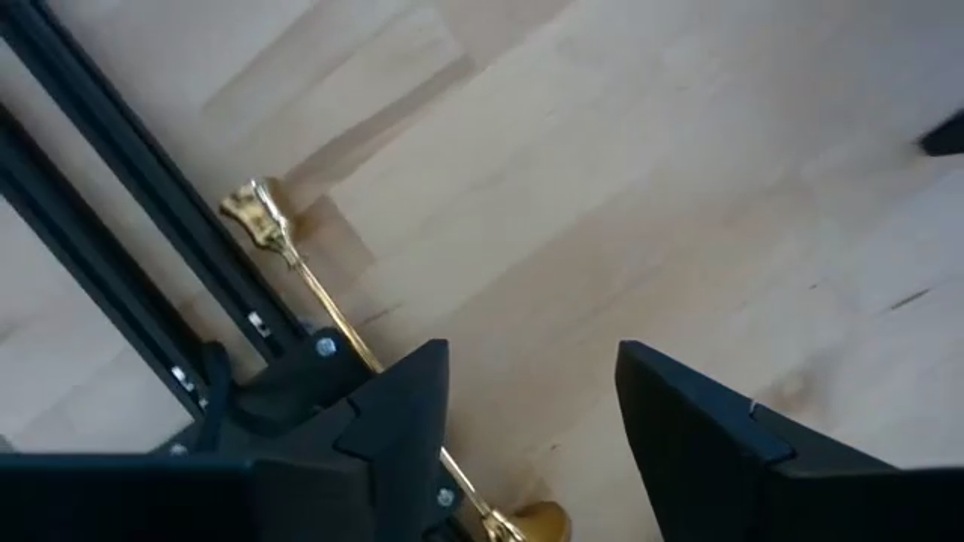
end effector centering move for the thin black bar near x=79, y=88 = 8.8 inches to the left, then 2.4 inches up
